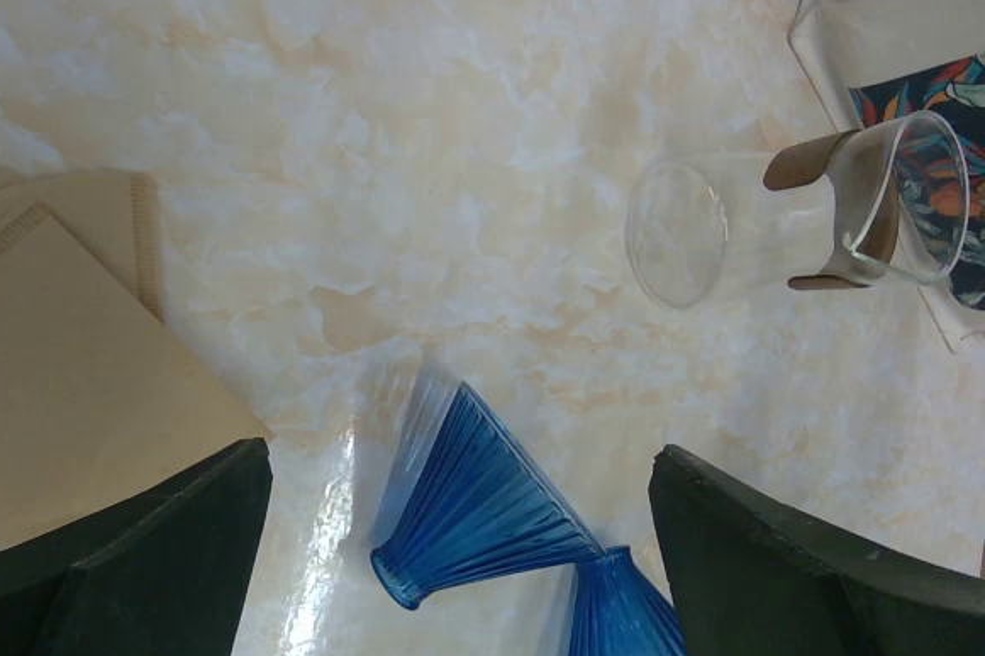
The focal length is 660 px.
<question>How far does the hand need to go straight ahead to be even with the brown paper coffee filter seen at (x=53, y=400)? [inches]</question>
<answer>Approx. 2.3 inches.</answer>
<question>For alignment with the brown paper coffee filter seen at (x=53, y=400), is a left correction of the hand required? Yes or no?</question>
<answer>Yes</answer>
